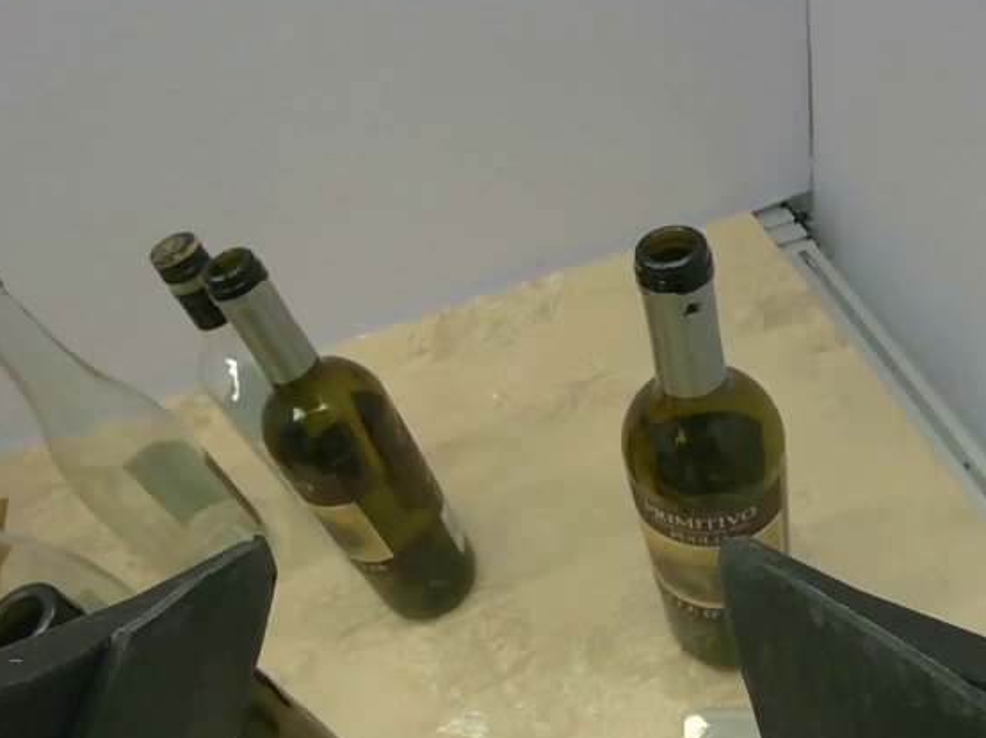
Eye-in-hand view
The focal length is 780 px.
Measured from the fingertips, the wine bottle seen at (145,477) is 439 mm away.
